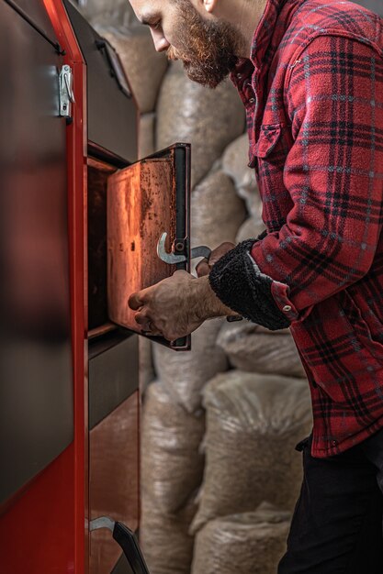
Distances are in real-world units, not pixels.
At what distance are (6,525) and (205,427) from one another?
4.67ft

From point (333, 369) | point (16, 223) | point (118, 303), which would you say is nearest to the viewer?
point (16, 223)

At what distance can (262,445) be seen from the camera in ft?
7.68

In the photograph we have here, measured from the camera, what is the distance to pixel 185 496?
2561mm

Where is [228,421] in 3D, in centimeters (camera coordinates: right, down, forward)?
(12, 45, 237)

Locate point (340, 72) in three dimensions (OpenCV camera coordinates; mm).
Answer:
(213, -307, 1018)

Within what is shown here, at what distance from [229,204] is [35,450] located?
1580mm

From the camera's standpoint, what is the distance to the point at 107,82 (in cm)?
152

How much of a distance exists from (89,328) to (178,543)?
4.42ft

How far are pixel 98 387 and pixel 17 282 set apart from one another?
1.54 feet

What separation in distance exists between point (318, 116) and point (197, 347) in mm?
1576

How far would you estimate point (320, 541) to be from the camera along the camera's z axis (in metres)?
1.27

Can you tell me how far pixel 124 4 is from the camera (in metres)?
2.57

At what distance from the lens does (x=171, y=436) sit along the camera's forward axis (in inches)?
99.8

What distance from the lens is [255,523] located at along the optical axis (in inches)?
92.7

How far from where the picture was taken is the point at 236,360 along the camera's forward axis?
8.21ft

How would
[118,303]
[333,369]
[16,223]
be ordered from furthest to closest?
[118,303], [333,369], [16,223]

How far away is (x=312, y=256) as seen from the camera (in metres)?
1.05

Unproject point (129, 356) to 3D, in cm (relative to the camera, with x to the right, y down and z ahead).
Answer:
(-15, 17, 175)

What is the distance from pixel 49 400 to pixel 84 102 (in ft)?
1.64

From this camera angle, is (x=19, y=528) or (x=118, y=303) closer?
(x=19, y=528)

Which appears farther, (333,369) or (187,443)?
(187,443)

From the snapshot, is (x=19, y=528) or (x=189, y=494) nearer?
(x=19, y=528)
